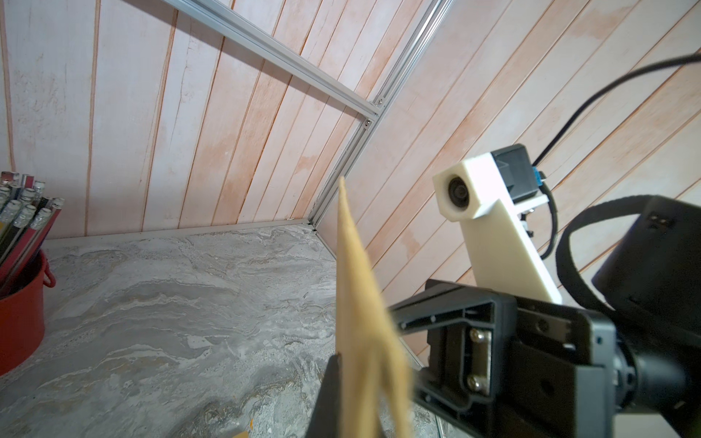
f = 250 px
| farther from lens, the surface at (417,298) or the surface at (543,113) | the surface at (543,113) |
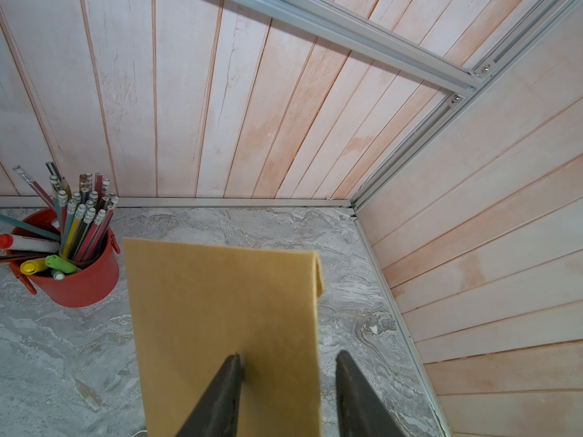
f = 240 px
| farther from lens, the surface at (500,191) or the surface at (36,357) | the surface at (500,191) |
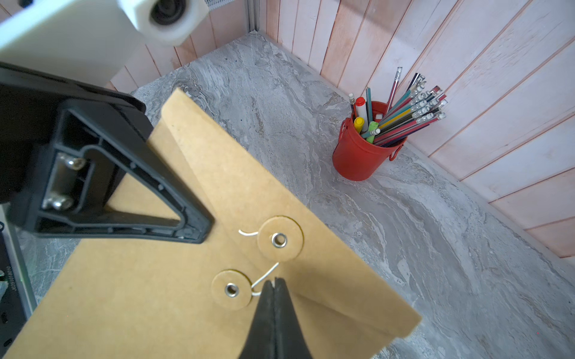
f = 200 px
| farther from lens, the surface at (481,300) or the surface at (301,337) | the surface at (481,300) |
